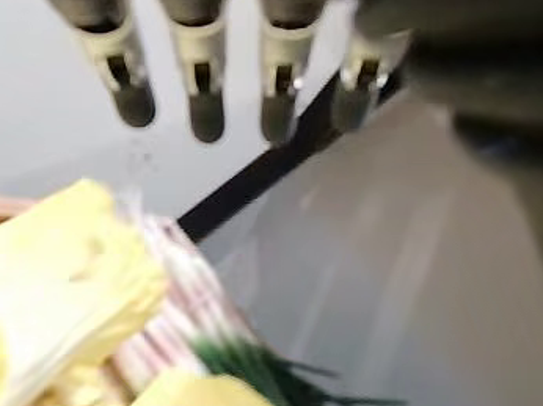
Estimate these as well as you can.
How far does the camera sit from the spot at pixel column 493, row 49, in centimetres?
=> Close to 6 cm.
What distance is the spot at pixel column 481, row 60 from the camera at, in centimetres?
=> Approximately 7 cm.
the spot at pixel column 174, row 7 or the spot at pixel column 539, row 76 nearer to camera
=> The closer one is the spot at pixel column 539, row 76.
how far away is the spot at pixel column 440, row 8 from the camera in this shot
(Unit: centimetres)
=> 6 cm or so.
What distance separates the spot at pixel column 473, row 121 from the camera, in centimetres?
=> The depth is 8 cm.
